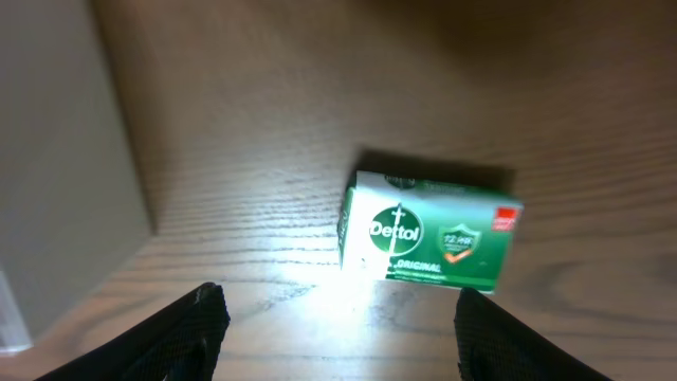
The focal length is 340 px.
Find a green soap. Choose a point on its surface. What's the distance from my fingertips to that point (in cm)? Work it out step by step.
Where the fingertips would meet: pixel (334, 315), depth ≈ 9.5 cm
Green soap: pixel (426, 229), depth ≈ 17.7 cm
Ahead = object depth - fingertip depth = 17.7 - 9.5 = 8.2 cm
Right of the fingertips ≈ 4.8 cm
Down from the fingertips ≈ -1.4 cm
Distance = √(ahead² + right² + down²) = √(8.2² + 4.8² + (-1.4)²) = 9.6 cm
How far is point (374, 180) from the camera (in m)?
0.182
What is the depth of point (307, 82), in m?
0.183
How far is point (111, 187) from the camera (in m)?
0.181
